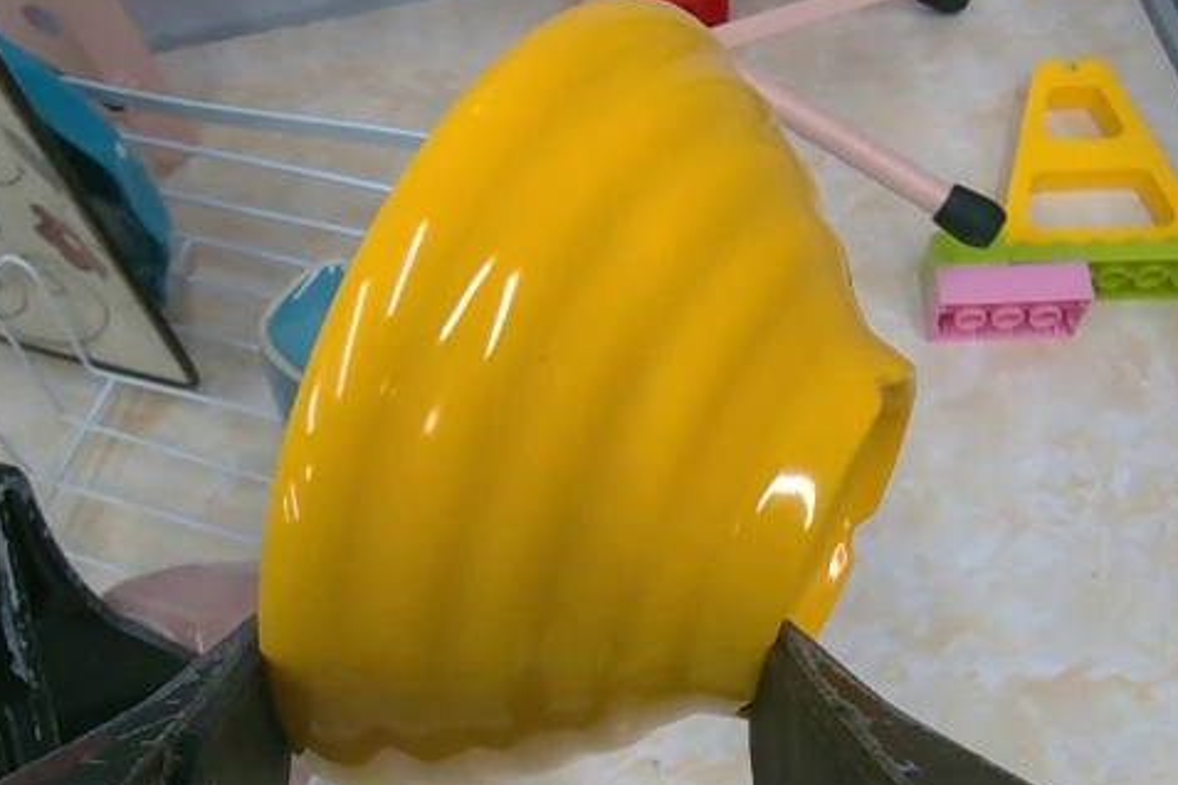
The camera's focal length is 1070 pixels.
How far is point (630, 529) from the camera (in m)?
0.121
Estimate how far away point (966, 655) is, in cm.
42.9
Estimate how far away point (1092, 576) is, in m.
0.436
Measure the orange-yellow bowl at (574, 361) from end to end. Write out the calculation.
Actual span ≈ 9.5 cm
Edges: (446, 776), (745, 80)
Span in pixels = √((745 − 446)² + (776 − 80)²) = 758 px
